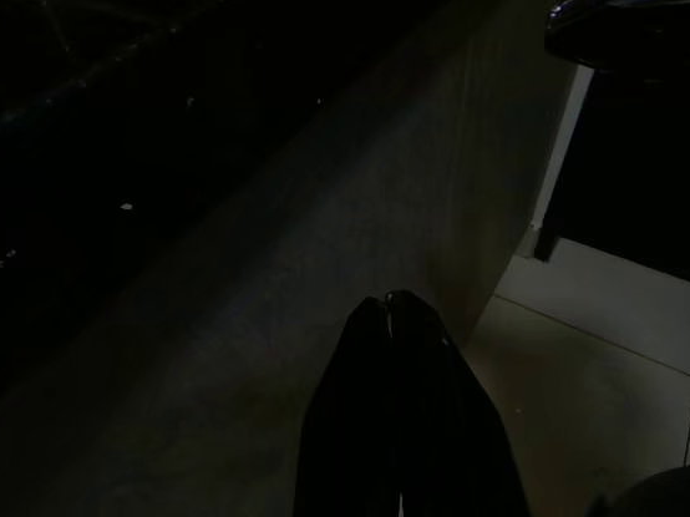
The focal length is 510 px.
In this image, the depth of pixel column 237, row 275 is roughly 19.9 cm.
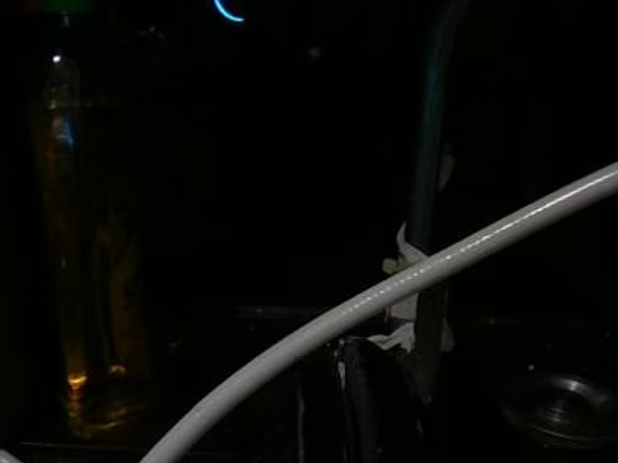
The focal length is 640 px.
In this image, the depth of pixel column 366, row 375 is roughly 9.0 cm.
